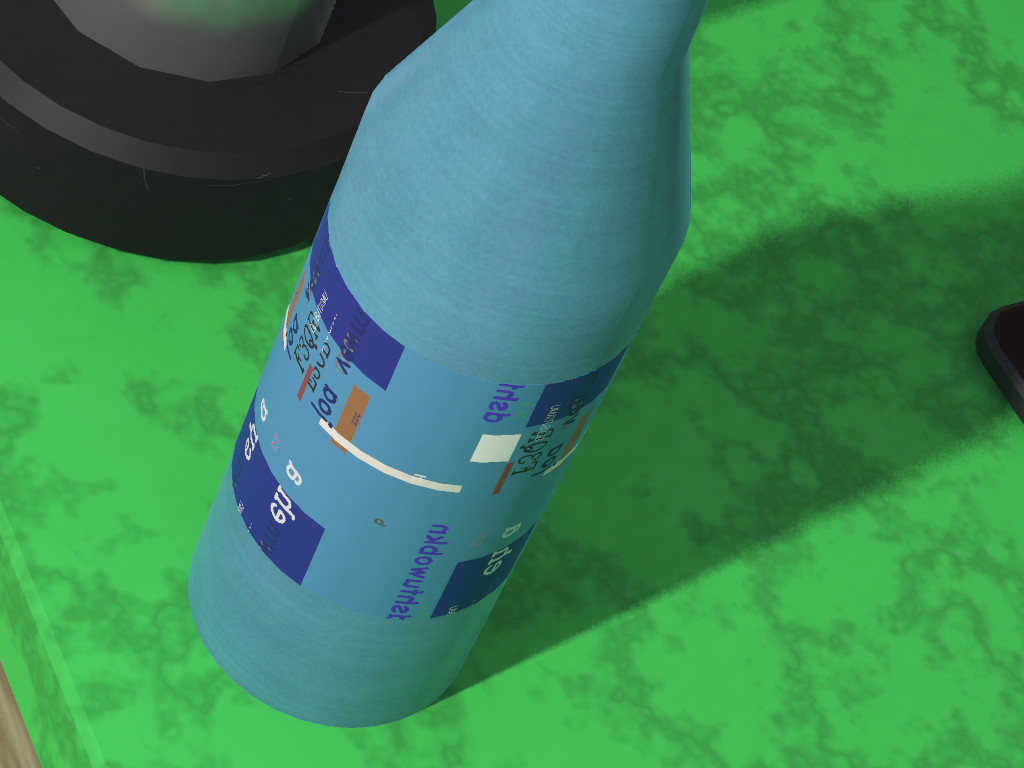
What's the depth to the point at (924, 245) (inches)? 30.8in
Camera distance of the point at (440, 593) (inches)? 24.2in
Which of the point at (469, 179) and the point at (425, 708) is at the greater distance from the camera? the point at (425, 708)
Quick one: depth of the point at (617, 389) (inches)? 28.6in
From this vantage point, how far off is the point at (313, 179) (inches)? 27.5in
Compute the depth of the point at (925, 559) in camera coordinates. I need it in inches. 28.4in
